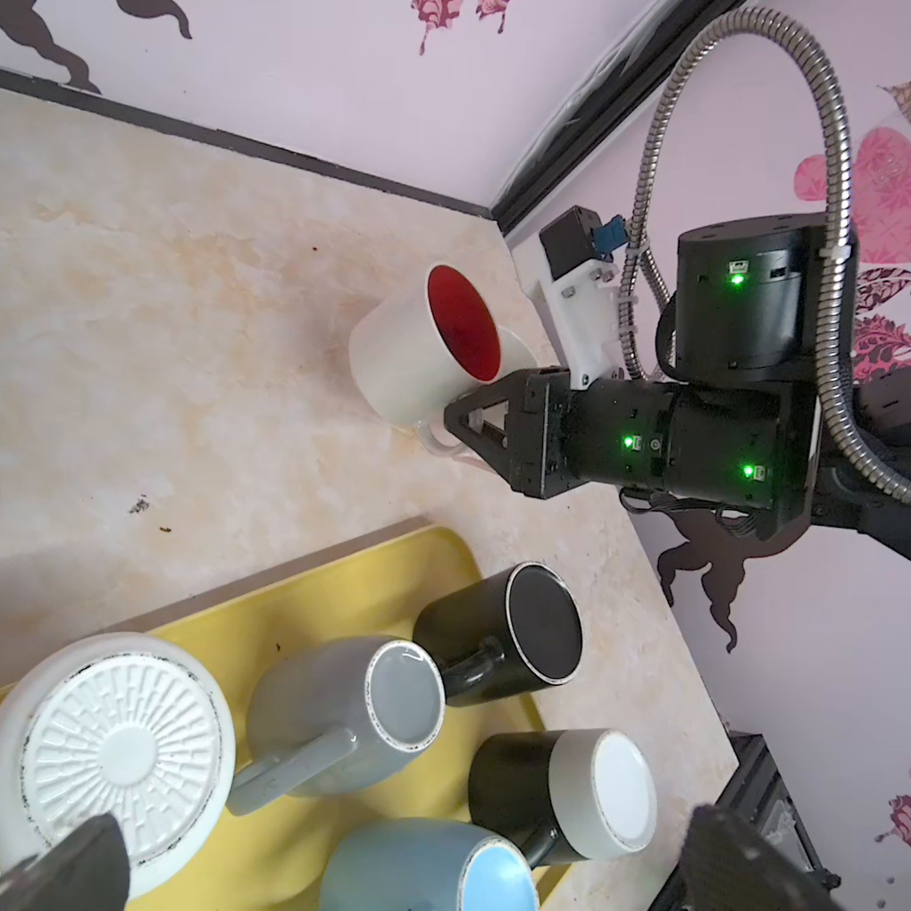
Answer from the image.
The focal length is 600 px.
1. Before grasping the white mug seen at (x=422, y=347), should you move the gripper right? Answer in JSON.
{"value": true}
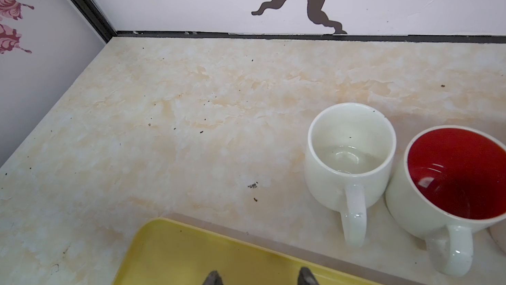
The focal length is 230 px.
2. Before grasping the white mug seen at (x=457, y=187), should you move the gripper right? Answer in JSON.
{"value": true}
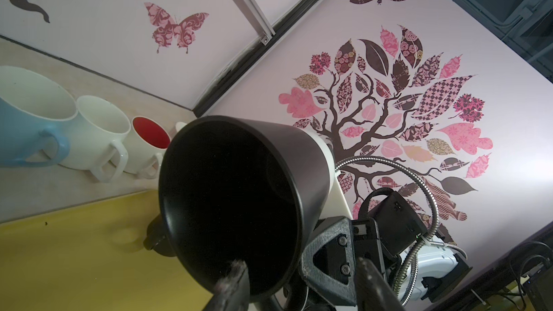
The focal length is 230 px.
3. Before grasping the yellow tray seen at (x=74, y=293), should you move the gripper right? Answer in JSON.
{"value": false}
